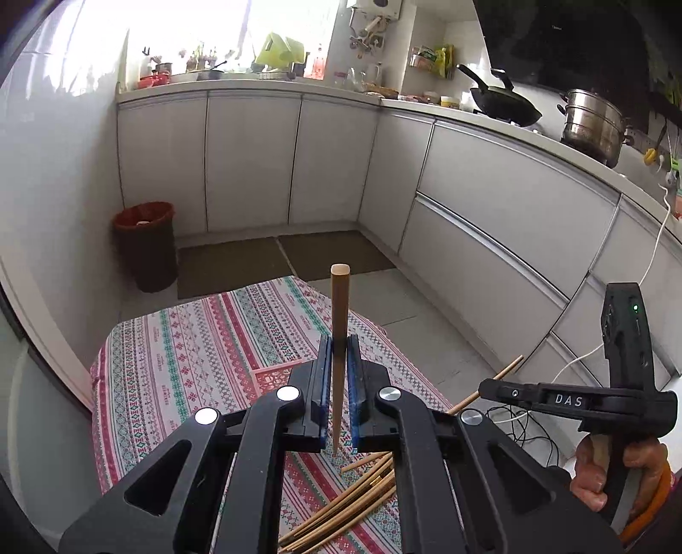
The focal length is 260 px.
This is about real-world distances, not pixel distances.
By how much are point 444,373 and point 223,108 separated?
1277 millimetres

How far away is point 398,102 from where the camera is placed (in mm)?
946

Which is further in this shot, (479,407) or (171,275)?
(171,275)

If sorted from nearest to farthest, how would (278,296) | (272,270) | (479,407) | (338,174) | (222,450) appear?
(222,450)
(278,296)
(479,407)
(272,270)
(338,174)

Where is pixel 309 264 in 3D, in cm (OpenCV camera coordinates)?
(-14.1, -6.3, 118.1)

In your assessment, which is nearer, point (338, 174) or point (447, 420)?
point (447, 420)

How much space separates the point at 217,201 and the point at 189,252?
0.281 m

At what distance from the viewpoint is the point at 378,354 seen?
496 millimetres

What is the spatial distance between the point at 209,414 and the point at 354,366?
0.182ft

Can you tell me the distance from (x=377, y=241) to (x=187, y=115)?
109.6 cm

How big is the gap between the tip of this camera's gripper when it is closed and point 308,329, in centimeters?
40.6

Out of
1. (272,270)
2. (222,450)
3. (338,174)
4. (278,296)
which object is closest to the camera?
(222,450)

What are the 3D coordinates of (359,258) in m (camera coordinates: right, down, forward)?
(0.092, -0.097, 1.278)

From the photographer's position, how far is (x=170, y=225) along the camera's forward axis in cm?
80.9

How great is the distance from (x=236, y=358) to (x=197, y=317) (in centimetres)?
13.2

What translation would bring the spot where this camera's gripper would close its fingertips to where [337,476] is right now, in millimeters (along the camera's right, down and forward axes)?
(-5, 244, 164)

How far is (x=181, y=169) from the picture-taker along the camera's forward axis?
0.872m

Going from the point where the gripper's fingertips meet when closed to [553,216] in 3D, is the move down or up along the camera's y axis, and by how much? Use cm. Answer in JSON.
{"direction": "up", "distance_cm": 20.5}

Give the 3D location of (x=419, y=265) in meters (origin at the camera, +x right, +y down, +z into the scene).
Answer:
(0.330, -0.056, 1.077)

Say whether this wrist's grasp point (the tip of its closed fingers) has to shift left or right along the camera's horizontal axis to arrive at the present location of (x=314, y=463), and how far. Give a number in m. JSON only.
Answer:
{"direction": "left", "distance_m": 0.037}

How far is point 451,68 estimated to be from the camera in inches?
44.10

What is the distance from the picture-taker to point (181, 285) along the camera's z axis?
916 millimetres

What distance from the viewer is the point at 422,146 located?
0.918 meters

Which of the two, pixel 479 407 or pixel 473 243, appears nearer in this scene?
pixel 479 407

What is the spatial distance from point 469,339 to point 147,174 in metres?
1.453

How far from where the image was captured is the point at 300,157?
1090mm

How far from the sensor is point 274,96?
86.2 cm
